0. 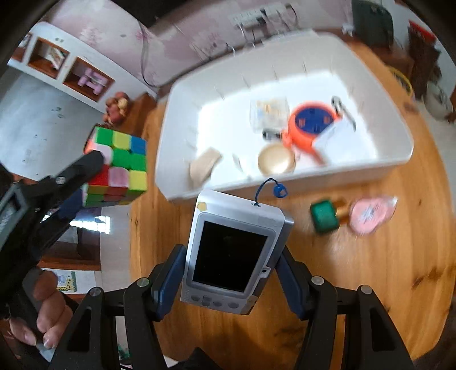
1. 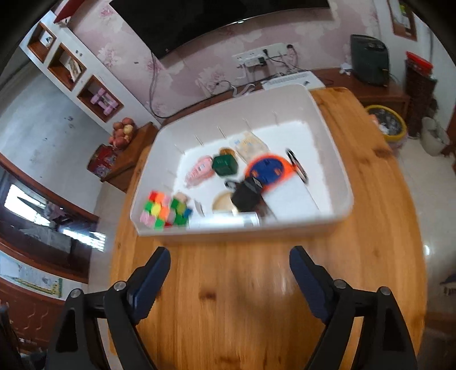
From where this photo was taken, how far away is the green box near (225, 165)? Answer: From the lens, the green box near (225, 165) is about 287 mm away.
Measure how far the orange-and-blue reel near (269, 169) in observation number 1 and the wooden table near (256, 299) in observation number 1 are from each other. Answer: The 3D distance between the orange-and-blue reel near (269, 169) in observation number 1 and the wooden table near (256, 299) in observation number 1 comes to 181 mm.
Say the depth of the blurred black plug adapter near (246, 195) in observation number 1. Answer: The range from the camera to the blurred black plug adapter near (246, 195) in observation number 1 is 213 mm.
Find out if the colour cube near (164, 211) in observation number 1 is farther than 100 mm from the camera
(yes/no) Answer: yes
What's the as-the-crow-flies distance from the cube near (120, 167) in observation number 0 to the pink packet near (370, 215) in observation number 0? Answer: The Euclidean distance from the cube near (120, 167) in observation number 0 to the pink packet near (370, 215) in observation number 0 measures 277 mm.
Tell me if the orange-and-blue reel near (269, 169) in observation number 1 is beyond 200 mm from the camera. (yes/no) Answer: yes
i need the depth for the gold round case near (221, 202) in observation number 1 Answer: Seen from the camera, the gold round case near (221, 202) in observation number 1 lies at a depth of 278 mm.
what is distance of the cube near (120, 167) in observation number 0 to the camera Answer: The image puts the cube near (120, 167) in observation number 0 at a depth of 139 mm.
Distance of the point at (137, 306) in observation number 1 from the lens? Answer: The distance between the lens and the point at (137, 306) in observation number 1 is 60 mm.
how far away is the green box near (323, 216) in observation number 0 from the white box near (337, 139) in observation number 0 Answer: A string stretched from the white box near (337, 139) in observation number 0 to the green box near (323, 216) in observation number 0 would measure 93 mm.
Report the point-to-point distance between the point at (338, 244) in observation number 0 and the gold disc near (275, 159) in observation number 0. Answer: The real-world distance between the point at (338, 244) in observation number 0 and the gold disc near (275, 159) in observation number 0 is approximately 142 mm.
